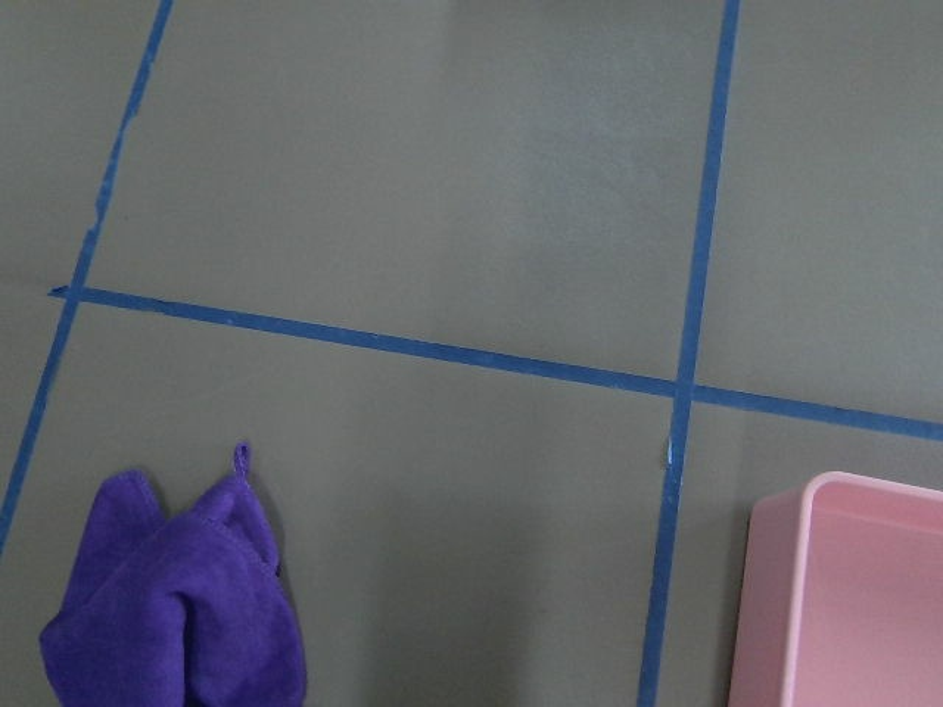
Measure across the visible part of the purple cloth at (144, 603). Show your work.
Physical size ~ 14.1 cm
Opposite edges: (45, 627), (276, 573)
Size in pixels = sqrt((276 - 45)**2 + (627 - 573)**2) = 237 px
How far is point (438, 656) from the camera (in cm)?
39.4
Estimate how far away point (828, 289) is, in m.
0.415
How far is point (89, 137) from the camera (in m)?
0.484
